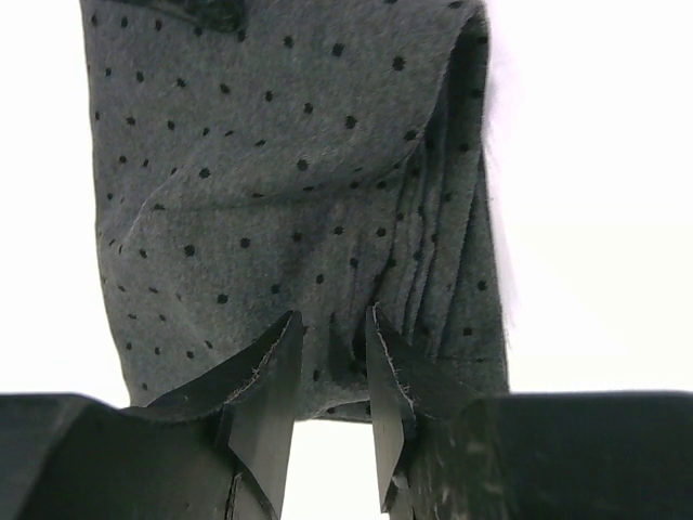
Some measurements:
Could you check if the spot at (397, 228) is closer to the camera than 3.3in? Return a boolean. -> False
What's the distance from my viewpoint to the spot at (467, 129)? -> Roughly 6.6in from the viewpoint.
What's the range from the camera to the spot at (646, 170)? -> 6.7in.
Tell me which of the spot at (348, 34) and the spot at (387, 251) sits nearer to the lens. -> The spot at (348, 34), by the look of it.
